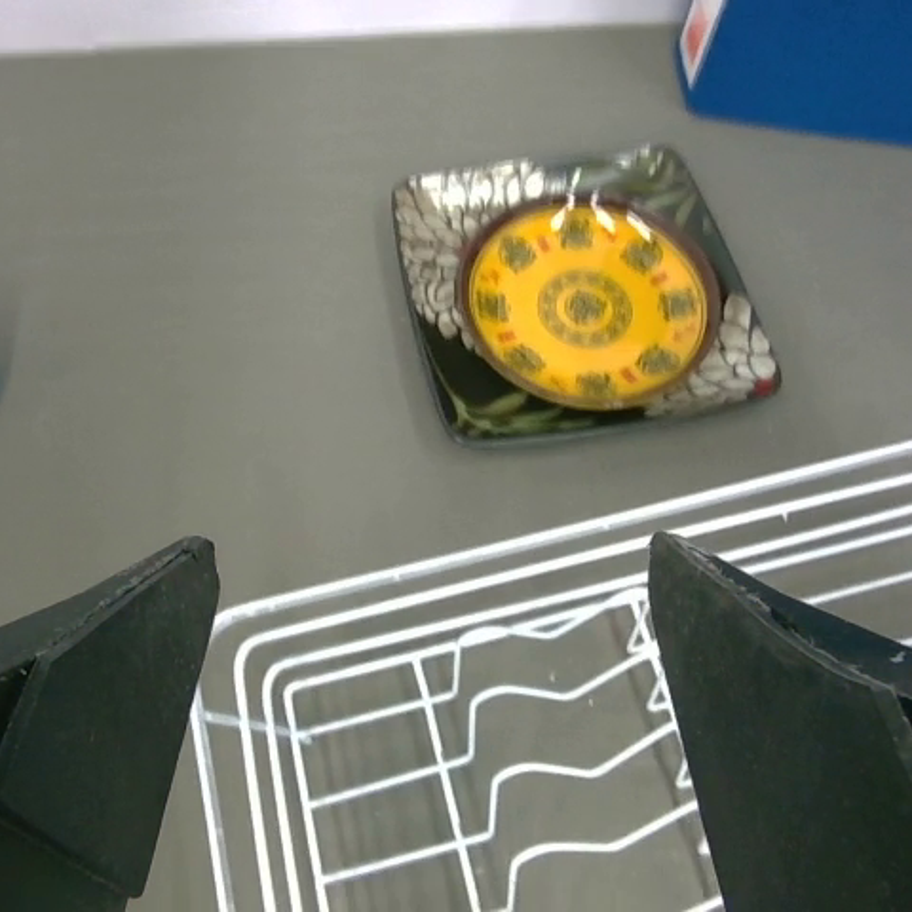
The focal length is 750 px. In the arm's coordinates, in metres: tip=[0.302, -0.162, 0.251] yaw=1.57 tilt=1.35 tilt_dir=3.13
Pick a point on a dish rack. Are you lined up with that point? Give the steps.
Dish rack: at (441, 732)
Going straight down, the gripper lands at: (421, 718)
Error right in the picture ~ 0.010 m
Error up in the picture ~ -0.007 m
Picture right, in the arm's axes = (cos(yaw), sin(yaw)) = (cos(1.57), sin(1.57)) = (0.001, 1.000)
Picture up, in the arm's axes = (-sin(yaw), cos(yaw)) = (-1.000, 0.001)
Move = error right * picture right + error up * picture up = 0.010 * (0.001, 1.000) + (-0.007) * (-1.000, 0.001) = (0.007, 0.010) m
Goal = tip + move = (0.302, -0.162) + (0.007, 0.010) = (0.309, -0.152) m
Distance to move = sqrt(0.007**2 + 0.010**2) = 0.012 m
Lined up (within 0.02 m)? 0.012 < 0.02, so yes
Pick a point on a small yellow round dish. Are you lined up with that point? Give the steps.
Small yellow round dish: at (589, 303)
Going straight down, the gripper lands at: (421, 718)
Error right in the picture ~ 0.099 m
Error up in the picture ~ 0.230 m
Picture right, in the arm's axes = (cos(yaw), sin(yaw)) = (cos(1.57), sin(1.57)) = (0.001, 1.000)
Picture up, in the arm's axes = (-sin(yaw), cos(yaw)) = (-1.000, 0.001)
Move = error right * picture right + error up * picture up = 0.099 * (0.001, 1.000) + 0.230 * (-1.000, 0.001) = (-0.230, 0.099) m
Goal = tip + move = (0.302, -0.162) + (-0.230, 0.099) = (0.072, -0.063) m
Distance to move = sqrt((-0.230)**2 + 0.099**2) = 0.250 m
Lined up (within 0.02 m)? 0.250 >= 0.02, so no
